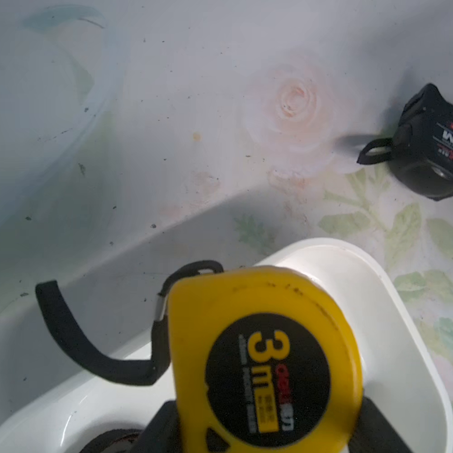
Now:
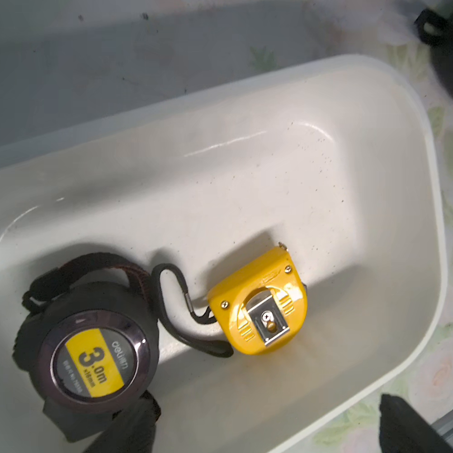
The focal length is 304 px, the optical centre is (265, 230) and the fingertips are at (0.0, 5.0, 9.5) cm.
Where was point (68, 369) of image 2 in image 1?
out of view
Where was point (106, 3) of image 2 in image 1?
[127, 227]
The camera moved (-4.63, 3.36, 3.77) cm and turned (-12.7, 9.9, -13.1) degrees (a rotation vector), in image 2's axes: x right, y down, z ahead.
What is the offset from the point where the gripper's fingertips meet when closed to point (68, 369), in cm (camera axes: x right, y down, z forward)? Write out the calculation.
Same point in image 1: out of view, so can't triangulate
Estimated depth ≈ 14.0 cm
Right of the camera ≈ -9.1 cm
Down from the camera ≈ 5.9 cm
Offset = (right, down, depth) − fingertips = (-9.1, 5.9, 14.0) − (0.0, 5.0, 9.5) = (-9.1, 0.9, 4.5) cm
Between the fingers? no
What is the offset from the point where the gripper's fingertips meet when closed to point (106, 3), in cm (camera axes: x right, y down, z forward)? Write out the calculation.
Same point in image 1: (127, 227)
Lens distortion: small, but non-square pixels can throw off triangulation
Estimated depth ≈ 15.1 cm
Right of the camera ≈ -7.9 cm
Down from the camera ≈ -10.6 cm
Offset = (right, down, depth) − fingertips = (-7.9, -10.6, 15.1) − (0.0, 5.0, 9.5) = (-7.9, -15.6, 5.6) cm
Between the fingers? no
